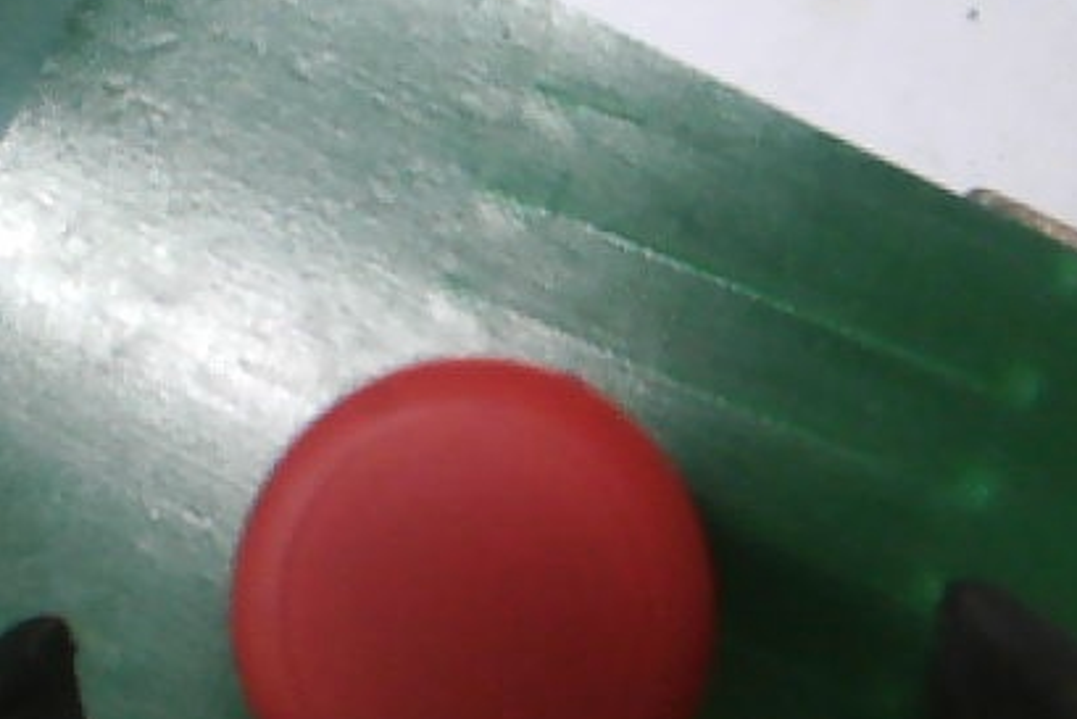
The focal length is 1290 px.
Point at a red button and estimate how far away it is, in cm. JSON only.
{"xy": [477, 578], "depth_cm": 11.9}
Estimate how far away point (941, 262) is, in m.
0.178
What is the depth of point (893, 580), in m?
0.173
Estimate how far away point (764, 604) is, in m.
0.173
